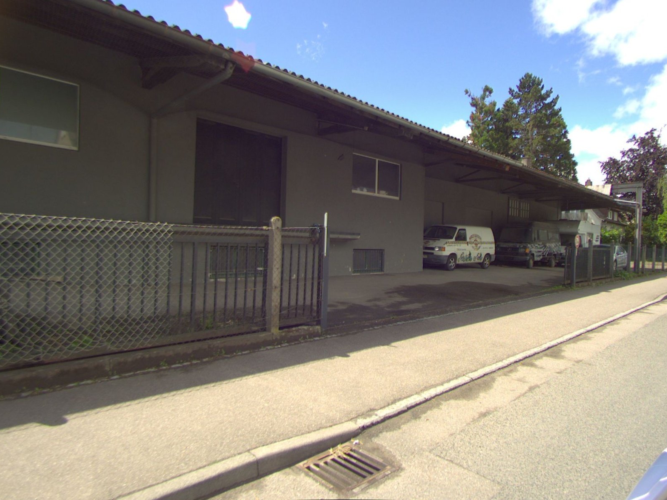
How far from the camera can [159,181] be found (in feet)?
31.2

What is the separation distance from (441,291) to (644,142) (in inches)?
2240

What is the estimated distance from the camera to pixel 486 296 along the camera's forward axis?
10762 millimetres

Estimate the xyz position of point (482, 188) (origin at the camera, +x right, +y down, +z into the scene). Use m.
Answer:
(8.07, -3.23, 22.14)

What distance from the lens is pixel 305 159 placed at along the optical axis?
40.1 ft

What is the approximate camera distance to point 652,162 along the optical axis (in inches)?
2036

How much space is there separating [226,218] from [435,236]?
950cm

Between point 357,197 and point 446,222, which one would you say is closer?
point 357,197

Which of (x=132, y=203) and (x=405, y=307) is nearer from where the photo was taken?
(x=405, y=307)

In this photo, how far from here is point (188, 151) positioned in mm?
9914

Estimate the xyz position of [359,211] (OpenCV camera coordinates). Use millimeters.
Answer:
(898, -1247, 13825)

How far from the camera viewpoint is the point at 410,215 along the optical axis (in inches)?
617

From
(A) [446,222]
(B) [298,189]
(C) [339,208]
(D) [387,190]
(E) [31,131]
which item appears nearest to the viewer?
(E) [31,131]

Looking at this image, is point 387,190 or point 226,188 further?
point 387,190

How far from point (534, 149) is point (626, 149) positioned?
556 inches

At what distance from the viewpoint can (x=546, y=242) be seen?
21.9m

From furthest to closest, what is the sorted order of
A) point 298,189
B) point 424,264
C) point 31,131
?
point 424,264, point 298,189, point 31,131

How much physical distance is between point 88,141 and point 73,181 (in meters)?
0.82

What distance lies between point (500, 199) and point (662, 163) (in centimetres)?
3858

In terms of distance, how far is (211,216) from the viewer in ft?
34.7

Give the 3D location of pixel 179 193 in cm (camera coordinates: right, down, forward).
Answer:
(-359, -126, 979)

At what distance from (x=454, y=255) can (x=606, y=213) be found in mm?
42001

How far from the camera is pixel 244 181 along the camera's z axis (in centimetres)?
1115
